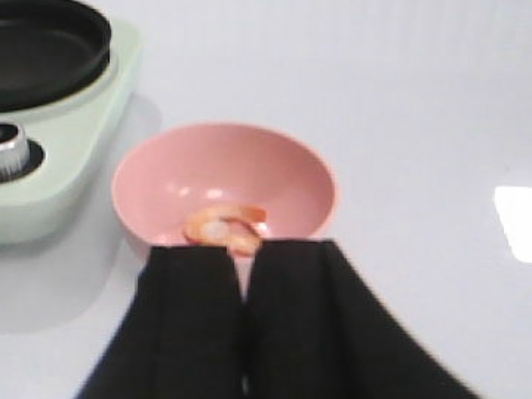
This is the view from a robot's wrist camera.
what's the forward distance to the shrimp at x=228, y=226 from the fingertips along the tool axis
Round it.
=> About 30 centimetres.
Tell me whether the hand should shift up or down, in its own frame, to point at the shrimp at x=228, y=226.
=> To aim directly at the shrimp at x=228, y=226, the end effector must shift, in its own frame, down.
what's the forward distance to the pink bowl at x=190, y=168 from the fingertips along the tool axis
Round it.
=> About 32 centimetres.
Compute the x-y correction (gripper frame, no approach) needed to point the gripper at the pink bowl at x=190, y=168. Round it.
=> The gripper should go 3 centimetres to the left and 13 centimetres down.
